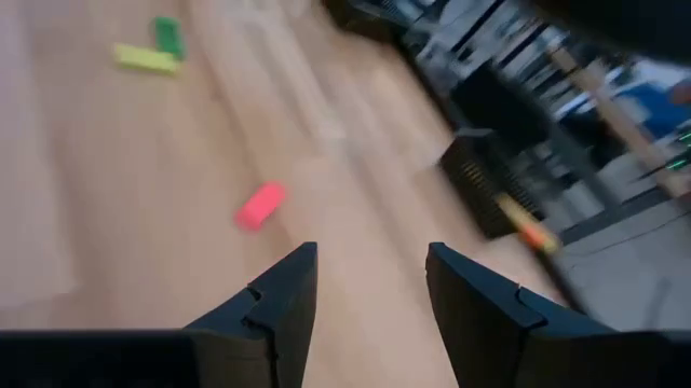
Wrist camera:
the point at (672, 100) distance from viewpoint (m) = 2.24
nearest to cam (the point at (572, 110)|the point at (686, 299)) = point at (572, 110)
estimated depth of the point at (298, 55) (m) = 0.44
distance to the point at (366, 252) minus distance to the point at (607, 361) (m) = 0.28
dist the point at (686, 299) to the point at (607, 361) (m) = 5.20
camera range to the point at (674, 240) (m) = 3.69
